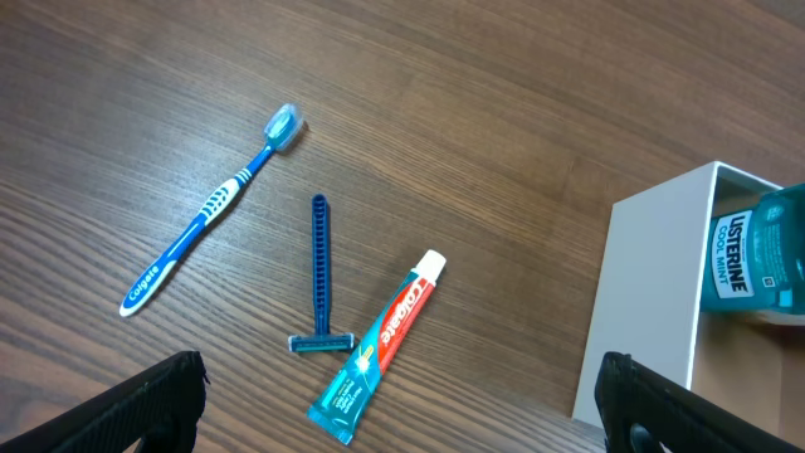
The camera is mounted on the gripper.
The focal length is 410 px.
<question>If you trim the photo inward from its left edge, which gets cut off first, the toothpaste tube @ x=340, y=407 or the blue mouthwash bottle @ x=756, y=251?</question>
<answer>the toothpaste tube</answer>
<question>If this photo were cropped to just its left half, would most of the blue mouthwash bottle @ x=756, y=251 survive the crop?</question>
<answer>no</answer>
<question>If a plan requires the blue-and-white toothbrush @ x=286, y=123 to be left of the gripper in the camera view, is that requirement met?</question>
<answer>yes</answer>
<question>Scanning upward from the bottom edge of the image, which of the toothpaste tube @ x=340, y=407 or the blue-and-white toothbrush @ x=286, y=123 do you hit last?</question>
<answer>the blue-and-white toothbrush</answer>
